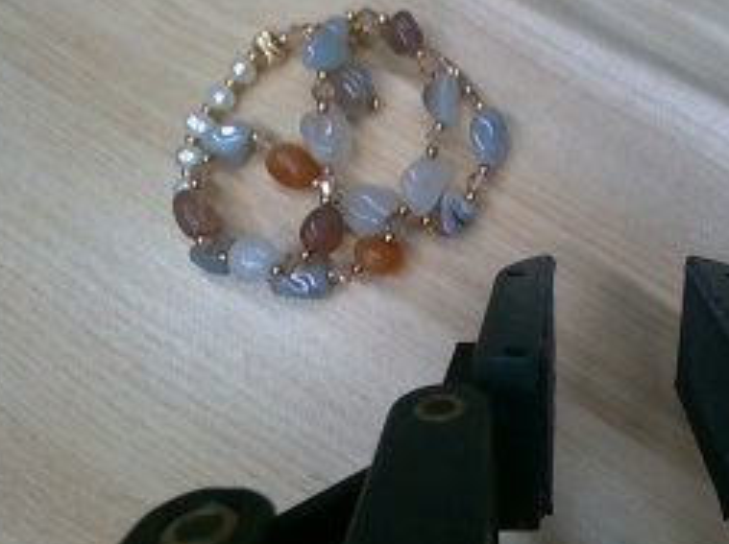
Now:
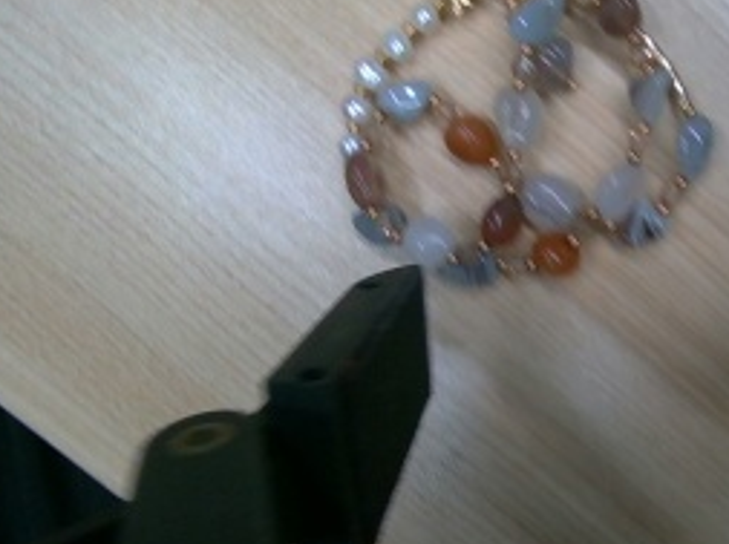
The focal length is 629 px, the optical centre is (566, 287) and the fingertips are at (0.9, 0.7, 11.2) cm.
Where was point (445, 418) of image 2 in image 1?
[299, 440]
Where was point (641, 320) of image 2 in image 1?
[472, 309]
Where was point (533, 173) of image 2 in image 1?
[351, 186]
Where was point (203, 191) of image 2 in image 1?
[59, 256]
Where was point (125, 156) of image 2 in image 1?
out of view
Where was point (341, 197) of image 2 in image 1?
[179, 236]
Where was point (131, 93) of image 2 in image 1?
out of view
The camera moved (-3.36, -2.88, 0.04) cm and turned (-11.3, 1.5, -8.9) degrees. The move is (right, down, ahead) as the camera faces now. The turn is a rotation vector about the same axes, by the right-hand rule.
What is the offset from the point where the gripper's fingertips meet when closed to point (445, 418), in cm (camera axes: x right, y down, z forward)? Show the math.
In image 1: (299, 440)
Lens distortion: small
Without the rotation = (299, 440) rotated by (11.3, -1.5, 8.9) degrees = (275, 271)
Disparity in x = 275 - 445 = -170 px
Pixels from centre = 275 - 566 = -291 px
Depth = (focal length × move right - pixels from centre × move ahead) / disparity = (629 × (-3.36) - (-291) × 0.04) / (-170) = (-2113.44 - (-11.64)) / (-170) = -2101.8 / (-170) = 12.4 cm
Right of the camera = (x - centre x) × depth / focal length = (445 - 566) × 12.4 / 629 = -2.4 cm
Down from the camera = (y - centre y) × depth / focal length = (418 - 287) × 12.4 / 629 = 2.6 cm
Offset = (right, down, depth) - fingertips = (-2.4, 2.6, 12.4) - (0.9, 0.7, 11.2) = (-3.3, 1.9, 1.2) cm
Between the fingers? no
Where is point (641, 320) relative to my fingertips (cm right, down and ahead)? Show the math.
In image 1: (472, 309)
Lens distortion: small
Without the rotation = (472, 309) rotated by (11.3, -1.5, 8.9) degrees = (461, 168)
Disparity in x = 461 - 641 = -180 px
Pixels from centre = 461 - 566 = -105 px
Depth = (focal length × move right - pixels from centre × move ahead) / disparity = (629 × (-3.36) - (-105) × 0.04) / (-180) = (-2113.44 - (-4.2)) / (-180) = -2109.24 / (-180) = 11.7 cm
Right of the camera = (x - centre x) × depth / focal length = (641 - 566) × 11.7 / 629 = 1.4 cm
Down from the camera = (y - centre y) × depth / focal length = (320 - 287) × 11.7 / 629 = 0.6 cm
Offset = (right, down, depth) - fingertips = (1.4, 0.6, 11.7) - (0.9, 0.7, 11.2) = (0.5, -0.1, 0.5) cm
Between the fingers? yes
